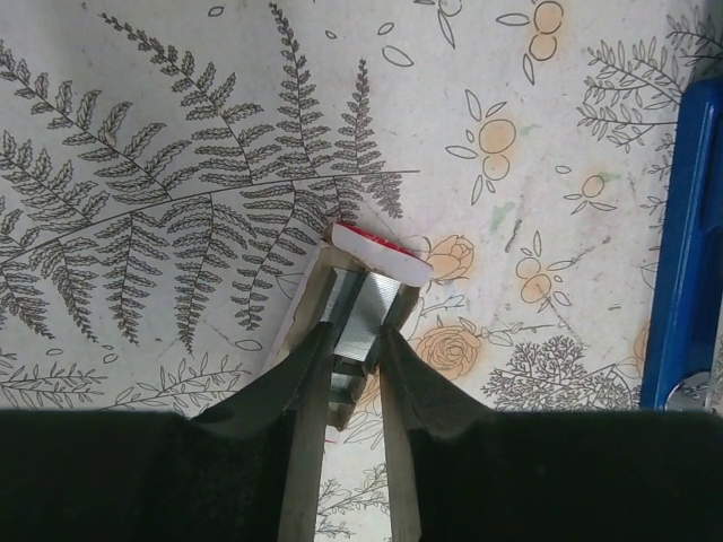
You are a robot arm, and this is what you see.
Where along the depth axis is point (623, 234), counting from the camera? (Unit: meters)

approx. 0.166 meters

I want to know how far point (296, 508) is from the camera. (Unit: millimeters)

approx. 74 millimeters

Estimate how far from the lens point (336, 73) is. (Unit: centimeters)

approx. 12.7 centimeters

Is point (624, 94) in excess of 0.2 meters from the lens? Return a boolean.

false

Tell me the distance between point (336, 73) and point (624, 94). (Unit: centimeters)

approx. 9.7 centimeters

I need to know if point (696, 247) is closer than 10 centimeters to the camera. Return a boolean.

false

